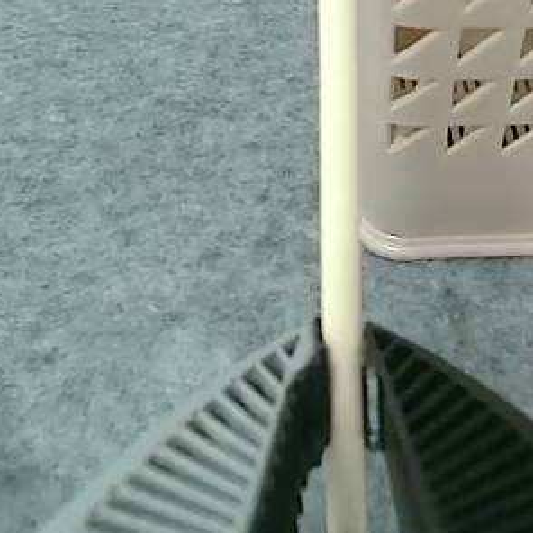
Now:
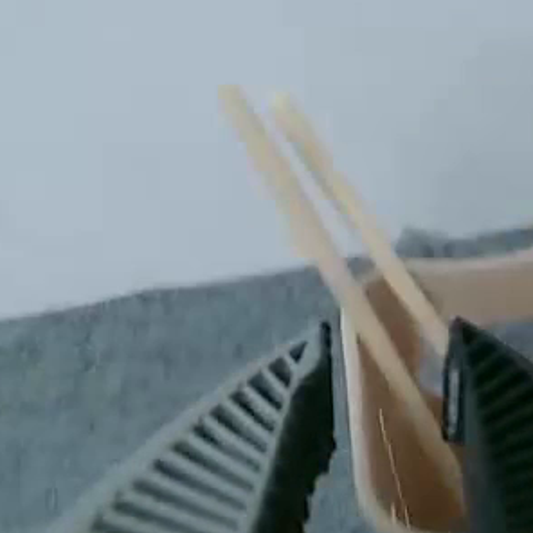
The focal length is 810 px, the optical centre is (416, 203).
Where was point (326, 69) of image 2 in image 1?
out of view
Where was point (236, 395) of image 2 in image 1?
on the gripper
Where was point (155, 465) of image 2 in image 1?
on the gripper
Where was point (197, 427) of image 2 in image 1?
on the gripper
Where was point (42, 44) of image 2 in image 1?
out of view
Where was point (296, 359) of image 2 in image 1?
on the gripper
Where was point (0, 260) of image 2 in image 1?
out of view
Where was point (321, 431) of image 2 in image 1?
on the gripper
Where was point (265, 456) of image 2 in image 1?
on the gripper
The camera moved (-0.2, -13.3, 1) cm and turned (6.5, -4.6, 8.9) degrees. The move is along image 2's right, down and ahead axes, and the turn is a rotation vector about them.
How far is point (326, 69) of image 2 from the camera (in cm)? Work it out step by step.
In image 1: out of view, so can't triangulate
Depth ≈ 35.0 cm
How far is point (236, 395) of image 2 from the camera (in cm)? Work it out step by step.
In image 1: it moves with the camera, so can't triangulate
Depth ≈ 10.5 cm
